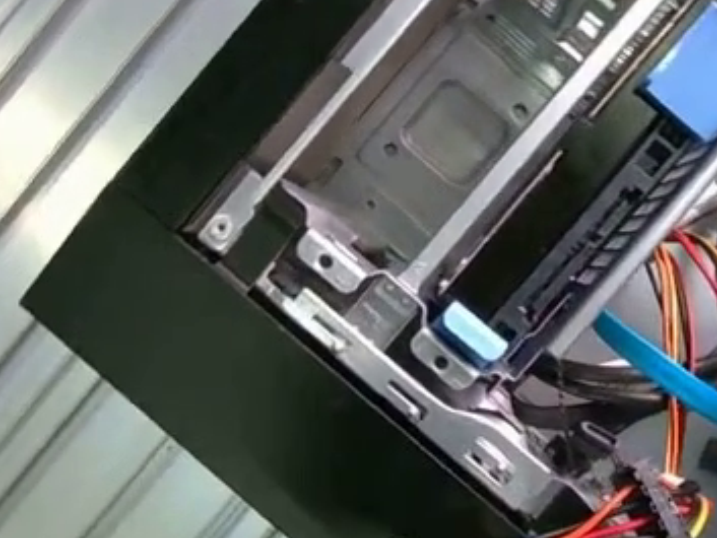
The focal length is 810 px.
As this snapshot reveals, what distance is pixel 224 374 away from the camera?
0.587ft

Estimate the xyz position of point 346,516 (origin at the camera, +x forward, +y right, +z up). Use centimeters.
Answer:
(17.7, -0.2, -5.4)

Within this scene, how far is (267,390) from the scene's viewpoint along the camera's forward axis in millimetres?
178

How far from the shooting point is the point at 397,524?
0.576ft

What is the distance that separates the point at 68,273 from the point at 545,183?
0.363 feet

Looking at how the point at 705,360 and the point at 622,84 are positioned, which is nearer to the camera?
the point at 622,84

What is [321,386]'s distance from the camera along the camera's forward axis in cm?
17.7

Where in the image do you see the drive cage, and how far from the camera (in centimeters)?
(443, 137), 34.2 centimeters

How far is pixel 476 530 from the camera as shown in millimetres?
174

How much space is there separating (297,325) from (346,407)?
2.1cm

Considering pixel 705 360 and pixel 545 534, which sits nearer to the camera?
pixel 545 534

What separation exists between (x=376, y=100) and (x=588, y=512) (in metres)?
0.21

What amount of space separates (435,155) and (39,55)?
0.18 metres

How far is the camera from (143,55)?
0.36m

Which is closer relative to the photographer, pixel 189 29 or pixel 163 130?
pixel 163 130

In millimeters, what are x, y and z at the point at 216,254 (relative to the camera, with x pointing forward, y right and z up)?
(185, -32, 3)

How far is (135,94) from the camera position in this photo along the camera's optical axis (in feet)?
1.18

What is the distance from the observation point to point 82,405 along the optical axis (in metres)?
0.37
